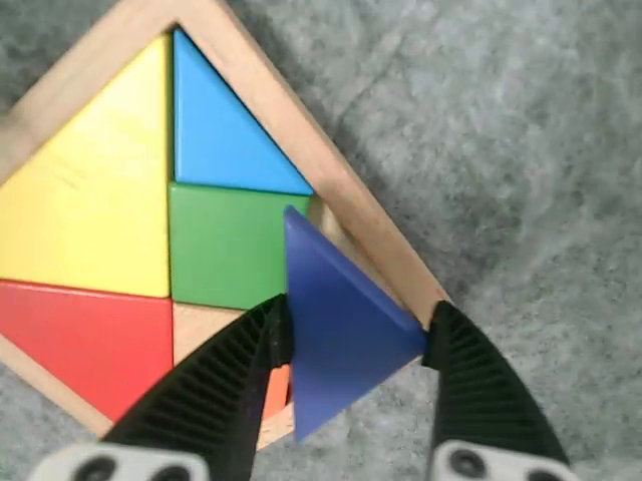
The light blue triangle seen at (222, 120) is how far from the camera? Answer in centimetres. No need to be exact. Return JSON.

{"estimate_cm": 11}

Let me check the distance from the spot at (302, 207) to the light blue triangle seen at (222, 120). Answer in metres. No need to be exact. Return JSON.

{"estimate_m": 0.03}

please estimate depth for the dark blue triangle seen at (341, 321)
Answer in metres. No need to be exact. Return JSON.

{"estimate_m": 0.12}

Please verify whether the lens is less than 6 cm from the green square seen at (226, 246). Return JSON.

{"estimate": false}

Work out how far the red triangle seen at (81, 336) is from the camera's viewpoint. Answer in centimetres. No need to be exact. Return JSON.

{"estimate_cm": 14}

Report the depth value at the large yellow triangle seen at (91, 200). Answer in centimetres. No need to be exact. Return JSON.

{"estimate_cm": 12}

